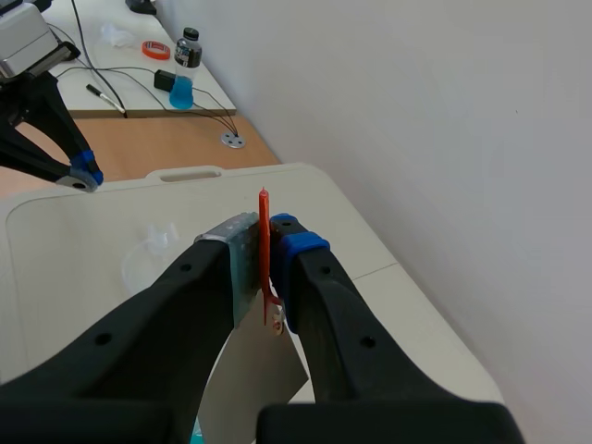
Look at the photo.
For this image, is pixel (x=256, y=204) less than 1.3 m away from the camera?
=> Yes.
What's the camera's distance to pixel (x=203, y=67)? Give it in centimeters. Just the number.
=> 128.4
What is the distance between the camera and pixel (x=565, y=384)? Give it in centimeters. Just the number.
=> 57.8
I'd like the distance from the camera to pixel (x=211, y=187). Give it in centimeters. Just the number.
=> 59.0
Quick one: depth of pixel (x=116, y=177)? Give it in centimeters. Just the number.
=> 82.5
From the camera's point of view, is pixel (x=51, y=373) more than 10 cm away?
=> No.
